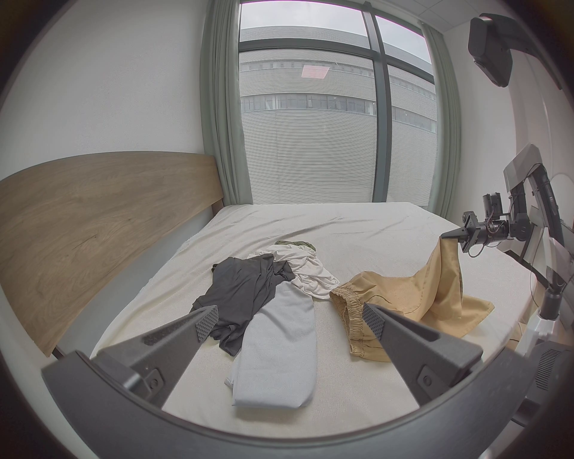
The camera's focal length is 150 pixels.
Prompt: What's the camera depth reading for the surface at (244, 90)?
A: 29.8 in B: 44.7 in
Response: B

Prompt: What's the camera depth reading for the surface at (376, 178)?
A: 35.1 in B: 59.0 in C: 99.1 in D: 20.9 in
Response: B

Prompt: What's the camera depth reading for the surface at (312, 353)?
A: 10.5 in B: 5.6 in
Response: A

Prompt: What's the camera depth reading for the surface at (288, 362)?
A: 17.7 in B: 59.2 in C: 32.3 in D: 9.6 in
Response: D

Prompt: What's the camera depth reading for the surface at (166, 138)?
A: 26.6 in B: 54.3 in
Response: A

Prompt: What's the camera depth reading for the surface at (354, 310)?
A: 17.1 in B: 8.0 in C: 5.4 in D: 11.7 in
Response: D

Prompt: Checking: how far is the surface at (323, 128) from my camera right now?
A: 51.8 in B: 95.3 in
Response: A

